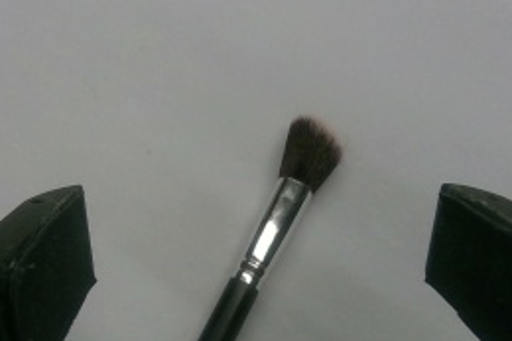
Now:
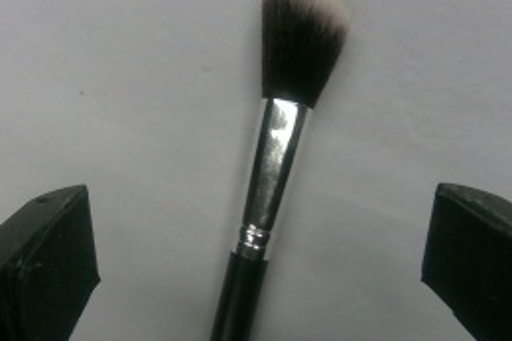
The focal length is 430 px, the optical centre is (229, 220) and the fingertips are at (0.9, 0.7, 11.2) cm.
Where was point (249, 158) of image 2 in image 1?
[260, 215]
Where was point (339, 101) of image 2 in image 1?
[330, 199]
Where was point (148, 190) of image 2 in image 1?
[176, 221]
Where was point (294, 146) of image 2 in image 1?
[295, 212]
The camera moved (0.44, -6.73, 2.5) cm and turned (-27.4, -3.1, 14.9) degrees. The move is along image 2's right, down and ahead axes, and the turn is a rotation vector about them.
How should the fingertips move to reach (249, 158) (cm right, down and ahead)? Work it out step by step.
Match in image 1: (260, 215)
Lens distortion: small
Without the rotation = (260, 215) rotated by (27.4, 3.1, -14.9) degrees = (257, -20)
Shift in y = -20 - 158 = -178 px
Pixels from centre = -20 - 220 = -240 px
Depth = (focal length · move down - pixels from centre · move ahead) / shift = (430 · (-6.73) - (-240) · 2.5) / (-178) = (-2893.9 - (-600)) / (-178) = -2293.9 / (-178) = 12.9 cm
Right of the camera = (x - centre x) · depth / focal length = (249 - 229) · 12.9 / 430 = 0.6 cm
Down from the camera = (y - centre y) · depth / focal length = (158 - 220) · 12.9 / 430 = -1.9 cm
From the fingertips = (right, down, depth) - fingertips = (0.6, -1.9, 12.9) - (0.9, 0.7, 11.2) = (-0.3, -2.6, 1.7) cm
Between the fingers? no
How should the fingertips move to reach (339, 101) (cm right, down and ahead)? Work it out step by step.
Match in image 1: (330, 199)
Lens distortion: small
Without the rotation = (330, 199) rotated by (27.4, 3.1, -14.9) degrees = (334, -66)
Shift in y = -66 - 101 = -167 px
Pixels from centre = -66 - 220 = -286 px
Depth = (focal length · move down - pixels from centre · move ahead) / shift = (430 · (-6.73) - (-286) · 2.5) / (-167) = (-2893.9 - (-715)) / (-167) = -2178.9 / (-167) = 13.0 cm
Right of the camera = (x - centre x) · depth / focal length = (339 - 229) · 13.0 / 430 = 3.3 cm
Down from the camera = (y - centre y) · depth / focal length = (101 - 220) · 13.0 / 430 = -3.6 cm
From the fingertips = (right, down, depth) - fingertips = (3.3, -3.6, 13.0) - (0.9, 0.7, 11.2) = (2.4, -4.3, 1.8) cm
Between the fingers? no
